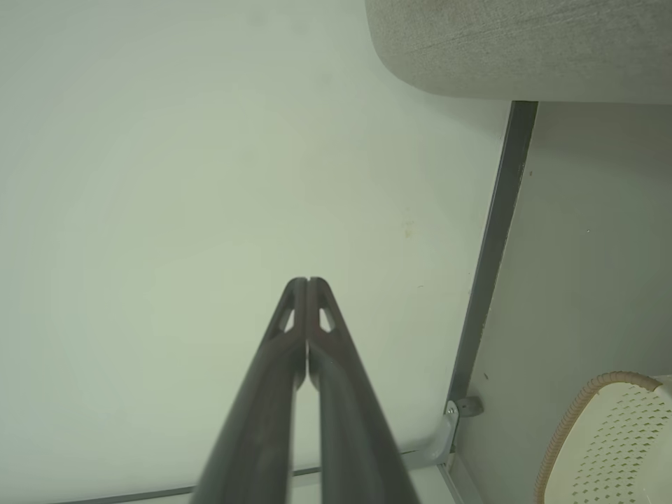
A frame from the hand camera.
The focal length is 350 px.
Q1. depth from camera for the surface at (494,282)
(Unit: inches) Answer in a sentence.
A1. The depth at the surface at (494,282) is 29.9 inches.

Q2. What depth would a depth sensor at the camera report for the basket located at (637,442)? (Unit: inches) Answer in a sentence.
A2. As far as I can tell, the basket located at (637,442) is 16.0 inches from the camera.

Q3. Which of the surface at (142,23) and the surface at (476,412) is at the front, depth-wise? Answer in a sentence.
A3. Of the surface at (142,23) and the surface at (476,412), nearest the camera position is the surface at (142,23).

